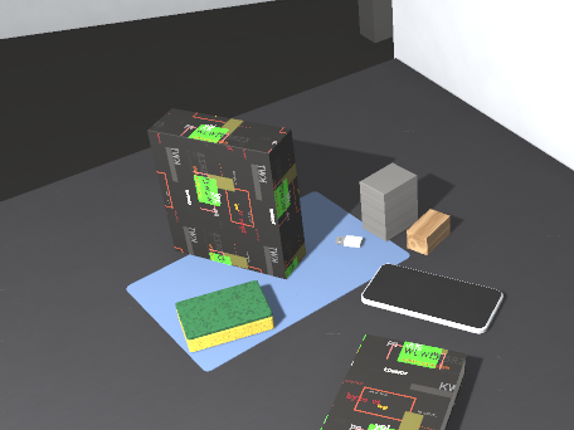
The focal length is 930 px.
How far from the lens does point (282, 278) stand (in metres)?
1.204

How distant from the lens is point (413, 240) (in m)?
1.216

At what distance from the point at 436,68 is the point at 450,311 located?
58.6 cm

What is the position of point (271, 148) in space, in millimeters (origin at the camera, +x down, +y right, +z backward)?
(-78, -19, -1095)

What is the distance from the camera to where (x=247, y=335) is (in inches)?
44.05

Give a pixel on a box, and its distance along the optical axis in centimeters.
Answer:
(229, 190), 115.6 centimeters

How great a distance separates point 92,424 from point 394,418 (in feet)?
1.122

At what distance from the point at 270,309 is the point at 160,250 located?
0.237m

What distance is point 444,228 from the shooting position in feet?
4.032

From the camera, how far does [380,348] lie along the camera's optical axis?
1.043 meters

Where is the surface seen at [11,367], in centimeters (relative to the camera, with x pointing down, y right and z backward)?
(18.8, -34.0, -112.3)

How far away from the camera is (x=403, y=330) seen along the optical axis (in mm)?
1105

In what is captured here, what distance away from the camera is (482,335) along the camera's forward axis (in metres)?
1.084

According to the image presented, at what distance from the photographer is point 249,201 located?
1150 mm

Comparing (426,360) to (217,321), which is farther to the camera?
(217,321)

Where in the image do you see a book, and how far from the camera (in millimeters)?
(392, 410), 968 millimeters

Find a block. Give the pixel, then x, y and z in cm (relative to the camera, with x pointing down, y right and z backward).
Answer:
[428, 231], at (2.2, 18.3, -120.6)

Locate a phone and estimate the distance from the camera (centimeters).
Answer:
(433, 298), 113.1 centimeters

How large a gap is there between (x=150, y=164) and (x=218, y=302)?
1.332 ft
